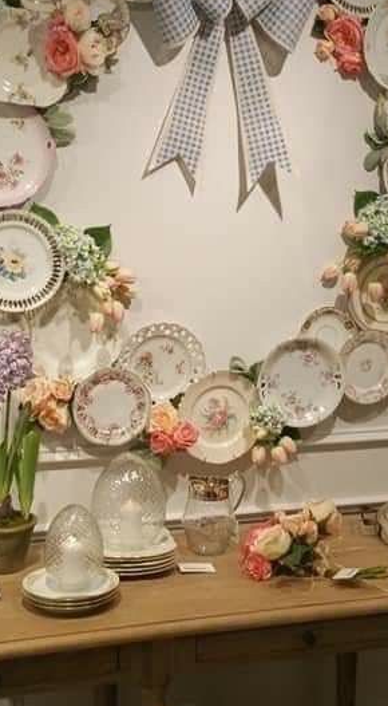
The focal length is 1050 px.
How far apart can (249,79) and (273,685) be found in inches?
61.3

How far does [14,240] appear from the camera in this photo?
2396 mm

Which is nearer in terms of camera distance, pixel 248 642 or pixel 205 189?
pixel 248 642

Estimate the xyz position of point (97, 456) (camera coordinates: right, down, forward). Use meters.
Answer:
(-0.23, 0.25, 2.53)

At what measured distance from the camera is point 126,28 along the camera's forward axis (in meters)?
2.42

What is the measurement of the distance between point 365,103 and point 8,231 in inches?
37.8

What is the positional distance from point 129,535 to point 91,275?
600 millimetres

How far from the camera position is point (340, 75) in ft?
8.55

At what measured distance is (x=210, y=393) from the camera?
260 centimetres

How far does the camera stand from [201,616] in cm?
203

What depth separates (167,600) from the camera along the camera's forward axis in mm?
2123

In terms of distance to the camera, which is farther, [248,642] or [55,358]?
[55,358]

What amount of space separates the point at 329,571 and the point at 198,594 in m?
0.30

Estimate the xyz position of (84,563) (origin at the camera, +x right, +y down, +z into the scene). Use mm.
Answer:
(-217, 419, 2093)

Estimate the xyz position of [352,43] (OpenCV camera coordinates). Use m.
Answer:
(0.39, -0.76, 2.57)

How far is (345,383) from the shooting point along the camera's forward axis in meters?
2.69

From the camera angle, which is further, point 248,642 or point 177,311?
point 177,311

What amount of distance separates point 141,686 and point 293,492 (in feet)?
2.68

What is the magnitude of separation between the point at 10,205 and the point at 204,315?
0.54 m

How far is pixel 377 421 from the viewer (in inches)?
109

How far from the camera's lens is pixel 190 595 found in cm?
215
